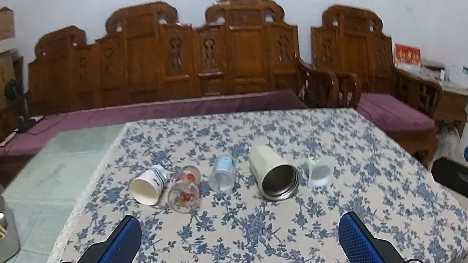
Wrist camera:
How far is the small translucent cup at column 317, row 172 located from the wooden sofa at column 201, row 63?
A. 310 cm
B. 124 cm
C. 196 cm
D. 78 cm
B
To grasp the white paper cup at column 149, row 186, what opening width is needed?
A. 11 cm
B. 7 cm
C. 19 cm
B
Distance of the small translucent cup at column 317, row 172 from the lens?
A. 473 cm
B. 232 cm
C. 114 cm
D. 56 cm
D
